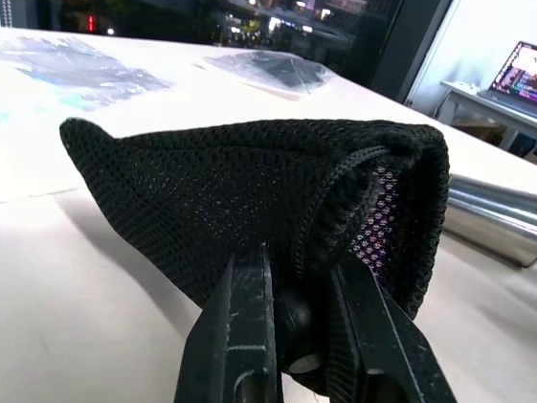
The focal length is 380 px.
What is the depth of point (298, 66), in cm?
63.6
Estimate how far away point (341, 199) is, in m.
0.082
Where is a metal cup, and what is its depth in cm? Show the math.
Location: (509, 223)
Edge pixels: (493, 251), (508, 189)
Apparent span = sqrt((508 - 493)^2 + (251 - 189)^2) = 64 px
Actual span ≈ 5.0 cm
Depth = focal length * actual span / apparent span = 380 * 5.0 / 64 = 29.7 cm
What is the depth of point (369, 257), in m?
0.107
